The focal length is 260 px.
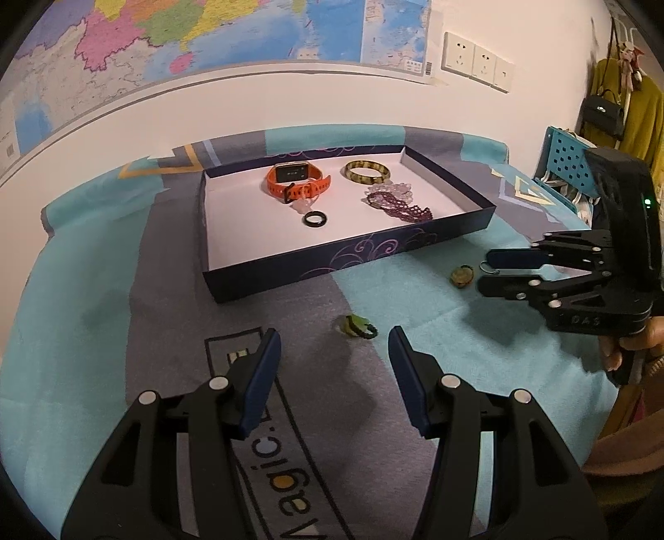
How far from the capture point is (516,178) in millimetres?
420

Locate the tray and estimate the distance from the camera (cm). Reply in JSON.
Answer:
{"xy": [353, 258], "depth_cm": 19.7}

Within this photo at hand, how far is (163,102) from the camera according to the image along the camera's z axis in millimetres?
246

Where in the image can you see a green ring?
(355, 328)

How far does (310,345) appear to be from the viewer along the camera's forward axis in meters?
0.15

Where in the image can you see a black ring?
(316, 219)

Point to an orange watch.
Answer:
(297, 179)

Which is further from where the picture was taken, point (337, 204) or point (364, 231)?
point (337, 204)

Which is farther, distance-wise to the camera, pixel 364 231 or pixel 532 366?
pixel 364 231

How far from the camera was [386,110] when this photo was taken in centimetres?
38.9

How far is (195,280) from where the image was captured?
183mm

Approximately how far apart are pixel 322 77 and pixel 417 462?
0.46 meters

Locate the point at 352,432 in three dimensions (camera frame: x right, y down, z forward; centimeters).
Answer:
(1.0, 8.8, 11.6)

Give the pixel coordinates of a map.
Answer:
[208, 42]

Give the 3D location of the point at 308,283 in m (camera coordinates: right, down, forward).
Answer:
(-0.019, 0.012, 0.190)

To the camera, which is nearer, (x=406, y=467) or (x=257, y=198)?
(x=406, y=467)

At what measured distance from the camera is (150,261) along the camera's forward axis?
192mm

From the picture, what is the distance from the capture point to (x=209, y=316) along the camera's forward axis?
161 millimetres

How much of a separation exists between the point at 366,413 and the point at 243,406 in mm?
83

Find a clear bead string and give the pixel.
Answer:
(394, 189)

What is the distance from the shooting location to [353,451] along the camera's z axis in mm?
108

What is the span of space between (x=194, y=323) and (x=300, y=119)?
13.41 inches

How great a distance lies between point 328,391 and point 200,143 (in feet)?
1.19
